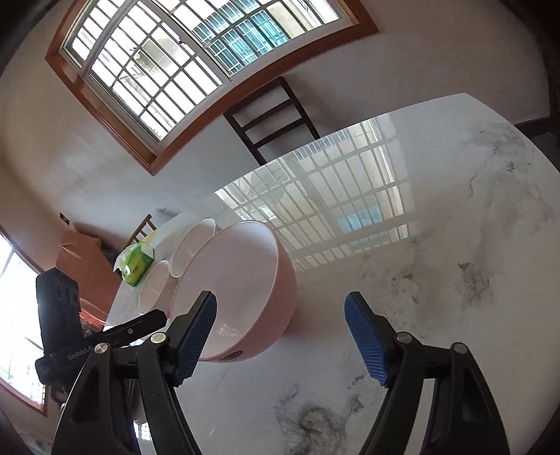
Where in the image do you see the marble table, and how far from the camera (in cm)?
[455, 245], 15.5 cm

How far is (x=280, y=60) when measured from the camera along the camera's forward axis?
697 millimetres

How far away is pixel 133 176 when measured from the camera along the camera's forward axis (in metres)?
1.240

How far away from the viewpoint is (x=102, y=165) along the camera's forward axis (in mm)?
1149

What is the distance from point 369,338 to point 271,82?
39.83 inches

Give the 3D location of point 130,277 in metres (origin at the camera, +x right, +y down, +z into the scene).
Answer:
(-0.482, 0.126, 0.568)

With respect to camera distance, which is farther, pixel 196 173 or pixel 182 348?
pixel 196 173

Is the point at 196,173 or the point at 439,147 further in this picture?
the point at 196,173

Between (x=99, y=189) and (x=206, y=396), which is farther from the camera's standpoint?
(x=99, y=189)

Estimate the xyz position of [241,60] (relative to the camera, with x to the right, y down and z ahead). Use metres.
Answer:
(-0.202, -0.943, 0.836)

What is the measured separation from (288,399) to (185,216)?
613 mm

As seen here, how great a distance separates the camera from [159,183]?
1283 mm

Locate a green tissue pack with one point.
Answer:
(138, 264)

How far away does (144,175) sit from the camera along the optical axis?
1.233 meters

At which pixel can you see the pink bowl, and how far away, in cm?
(242, 291), 24.5 cm

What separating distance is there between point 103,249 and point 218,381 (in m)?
2.694

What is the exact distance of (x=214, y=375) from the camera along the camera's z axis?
224 millimetres

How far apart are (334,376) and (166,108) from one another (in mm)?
1549

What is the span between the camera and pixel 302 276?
24.7cm

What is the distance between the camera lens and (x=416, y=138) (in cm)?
26.6
